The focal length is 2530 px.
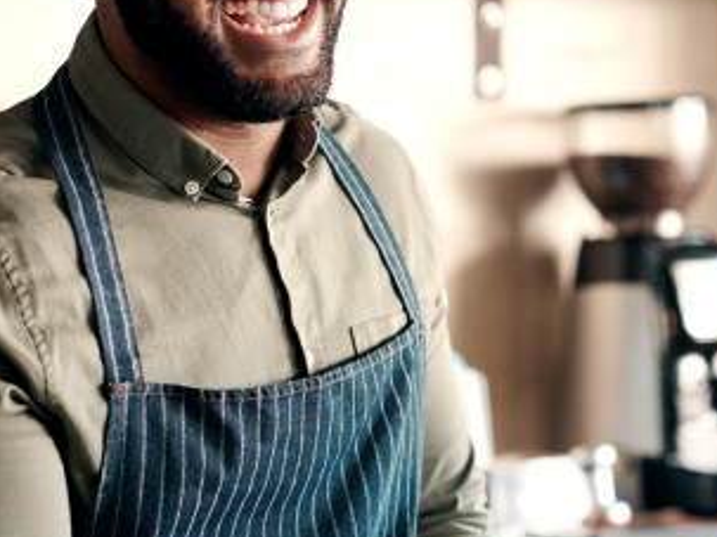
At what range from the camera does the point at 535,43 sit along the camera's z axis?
14.2 ft

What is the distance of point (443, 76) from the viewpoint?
13.8 feet

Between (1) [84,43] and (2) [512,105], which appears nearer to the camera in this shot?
(1) [84,43]

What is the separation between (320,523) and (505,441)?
7.51 feet

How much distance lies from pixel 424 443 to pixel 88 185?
41 centimetres

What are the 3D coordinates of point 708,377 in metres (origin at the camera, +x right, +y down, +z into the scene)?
(0.58, 0.18, 4.15)

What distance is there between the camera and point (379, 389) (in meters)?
2.11

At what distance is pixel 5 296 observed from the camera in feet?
6.20

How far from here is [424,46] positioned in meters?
4.19

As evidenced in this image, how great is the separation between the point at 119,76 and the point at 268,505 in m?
0.36

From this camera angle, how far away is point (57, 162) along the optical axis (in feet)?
6.58

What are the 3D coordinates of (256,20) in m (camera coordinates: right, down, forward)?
(-0.08, -0.20, 2.06)

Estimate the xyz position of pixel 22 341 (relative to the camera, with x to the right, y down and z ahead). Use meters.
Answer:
(-0.24, 0.05, 1.88)

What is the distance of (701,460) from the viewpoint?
13.6 feet

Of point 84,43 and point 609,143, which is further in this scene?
point 609,143

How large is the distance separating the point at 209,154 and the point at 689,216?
103 inches

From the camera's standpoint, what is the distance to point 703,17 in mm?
4558

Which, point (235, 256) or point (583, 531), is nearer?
point (235, 256)

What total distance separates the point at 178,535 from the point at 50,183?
290 mm

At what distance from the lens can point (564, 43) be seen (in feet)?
14.3

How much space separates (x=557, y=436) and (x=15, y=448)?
102 inches
